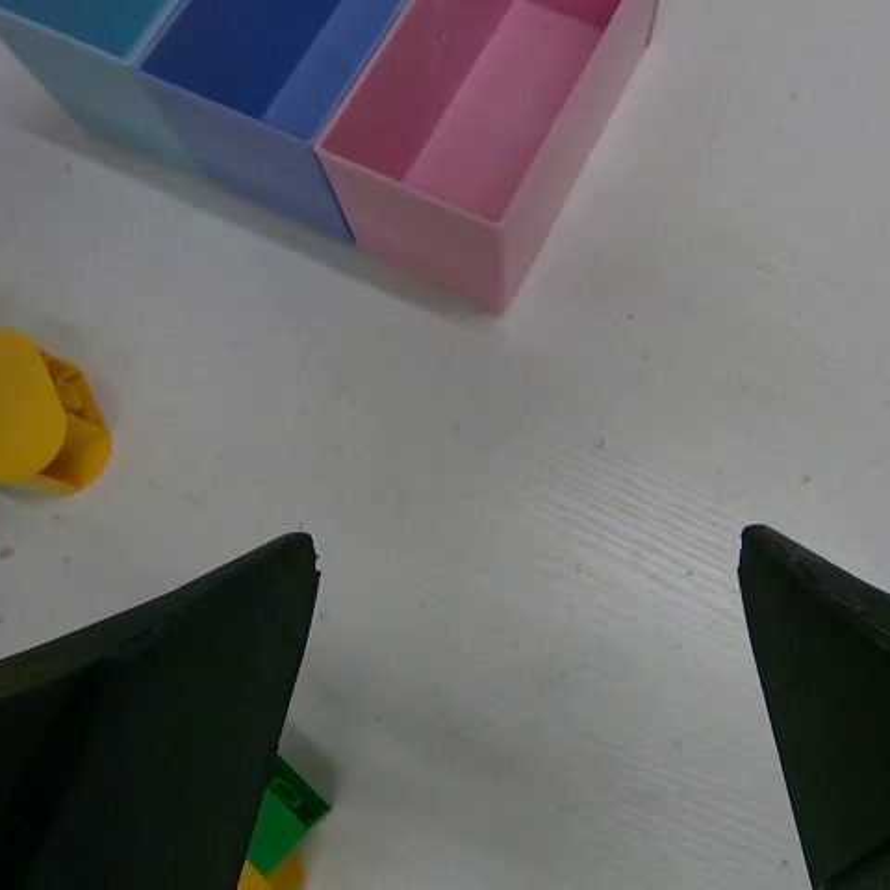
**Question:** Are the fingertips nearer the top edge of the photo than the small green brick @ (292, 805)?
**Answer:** Yes.

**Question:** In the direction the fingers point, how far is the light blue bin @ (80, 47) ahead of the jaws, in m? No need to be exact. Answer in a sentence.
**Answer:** Along the gripper's pointing direction, the light blue bin @ (80, 47) lies ahead of the fingertips by 0.20 metres.

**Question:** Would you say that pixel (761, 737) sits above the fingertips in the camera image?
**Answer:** No.

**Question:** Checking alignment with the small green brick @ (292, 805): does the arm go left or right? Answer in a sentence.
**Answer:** To grasp the small green brick @ (292, 805), the jaws have to slide left.

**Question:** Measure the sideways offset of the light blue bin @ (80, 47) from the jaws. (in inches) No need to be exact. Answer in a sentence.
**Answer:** The off-center distance of the light blue bin @ (80, 47) from the gripper centerline is 6 inches left.

